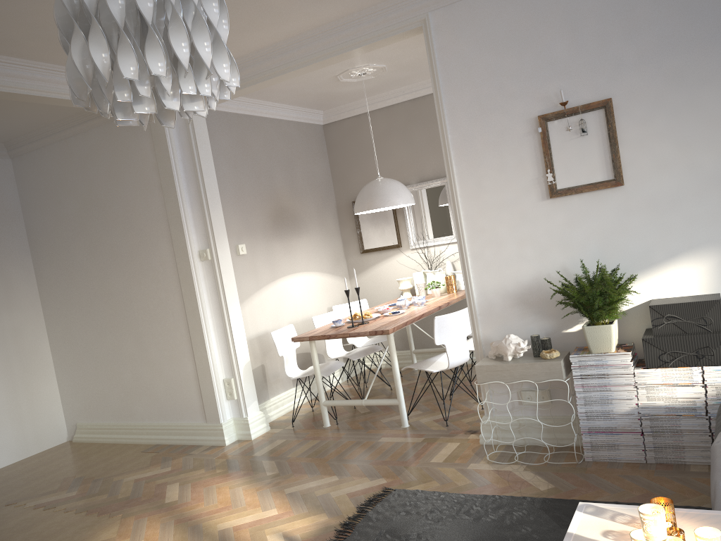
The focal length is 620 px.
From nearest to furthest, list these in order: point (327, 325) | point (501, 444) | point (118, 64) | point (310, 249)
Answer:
point (118, 64) < point (501, 444) < point (327, 325) < point (310, 249)

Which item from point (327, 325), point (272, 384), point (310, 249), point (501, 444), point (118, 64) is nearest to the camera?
point (118, 64)

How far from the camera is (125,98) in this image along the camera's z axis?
1.24 m

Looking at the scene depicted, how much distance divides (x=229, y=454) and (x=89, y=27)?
12.5 ft

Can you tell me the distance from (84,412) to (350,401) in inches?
105

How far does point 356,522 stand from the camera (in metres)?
3.15

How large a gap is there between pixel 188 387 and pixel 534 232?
2992 millimetres

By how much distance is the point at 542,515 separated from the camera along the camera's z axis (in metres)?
2.88

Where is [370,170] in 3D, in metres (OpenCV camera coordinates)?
(0.11, -1.14, 6.47)

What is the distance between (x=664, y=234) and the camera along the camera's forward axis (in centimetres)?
329

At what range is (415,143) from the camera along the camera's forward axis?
243 inches

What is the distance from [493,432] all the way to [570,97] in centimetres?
203

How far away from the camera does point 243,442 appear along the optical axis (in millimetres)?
4851

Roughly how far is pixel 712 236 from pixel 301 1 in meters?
2.56

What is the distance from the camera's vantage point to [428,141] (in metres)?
6.12

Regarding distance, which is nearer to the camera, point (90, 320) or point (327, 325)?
point (327, 325)

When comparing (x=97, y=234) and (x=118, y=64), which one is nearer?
(x=118, y=64)

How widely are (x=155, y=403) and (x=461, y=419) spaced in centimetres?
255

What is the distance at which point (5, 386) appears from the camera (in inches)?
214

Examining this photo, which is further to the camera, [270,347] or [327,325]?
[270,347]

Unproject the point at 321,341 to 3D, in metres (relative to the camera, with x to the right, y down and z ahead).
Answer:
(-0.39, 0.61, 6.19)

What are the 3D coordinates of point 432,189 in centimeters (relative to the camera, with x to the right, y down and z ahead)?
(71, -89, 616)

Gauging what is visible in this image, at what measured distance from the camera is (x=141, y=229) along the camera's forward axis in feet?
16.5
